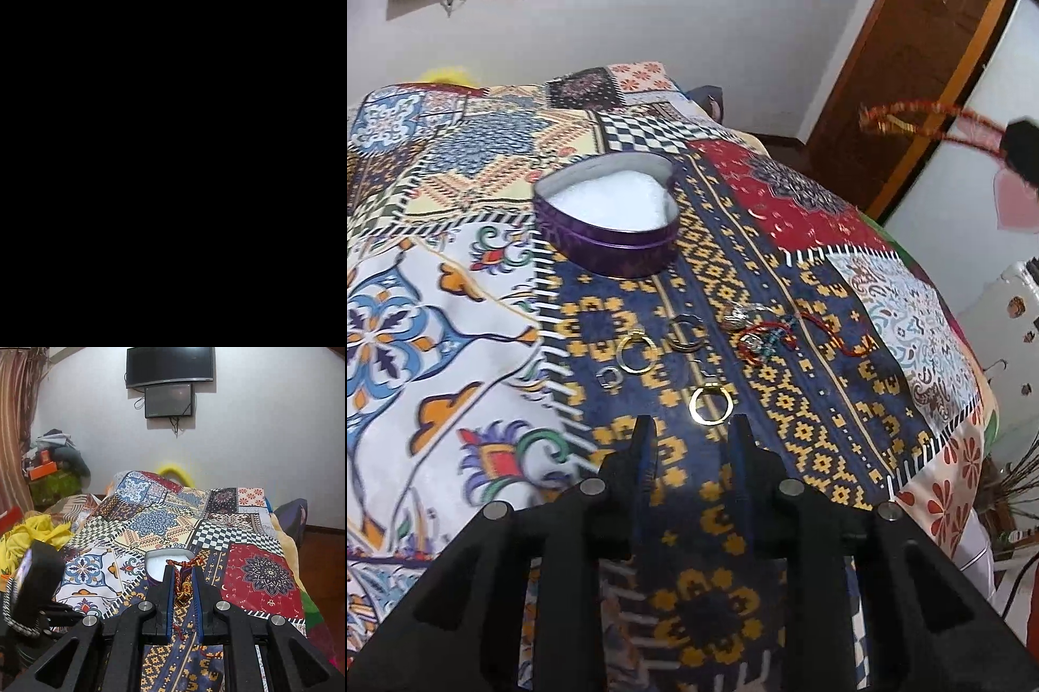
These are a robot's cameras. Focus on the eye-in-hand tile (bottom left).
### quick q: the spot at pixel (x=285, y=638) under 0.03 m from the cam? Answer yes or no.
No.

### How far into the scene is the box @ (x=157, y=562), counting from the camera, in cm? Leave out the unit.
33.8

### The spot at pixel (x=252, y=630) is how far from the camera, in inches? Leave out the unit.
2.3

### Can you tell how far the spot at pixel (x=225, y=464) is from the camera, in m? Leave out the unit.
1.383

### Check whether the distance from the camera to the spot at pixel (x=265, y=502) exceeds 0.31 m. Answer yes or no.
Yes.

